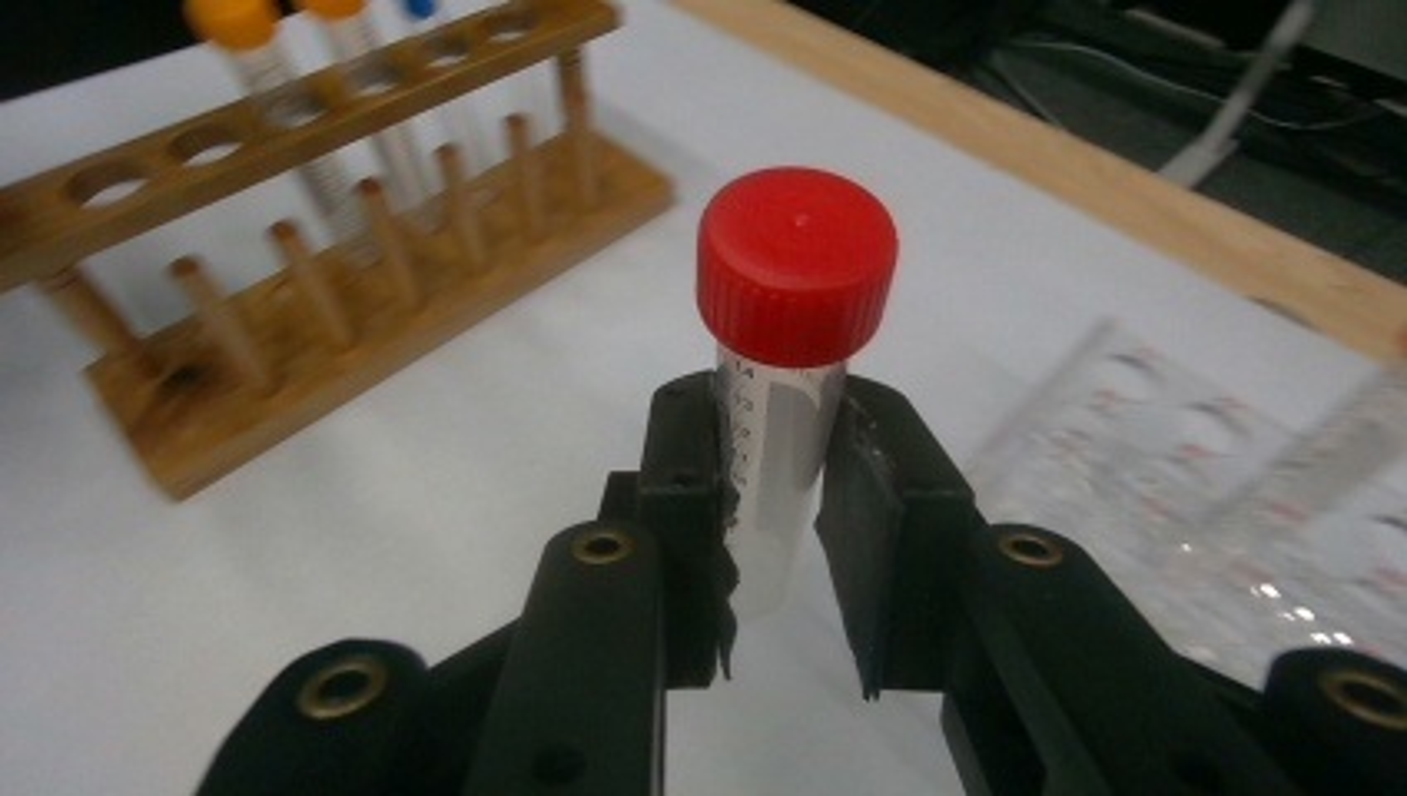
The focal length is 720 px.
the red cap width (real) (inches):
0.6
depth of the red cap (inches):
2.4
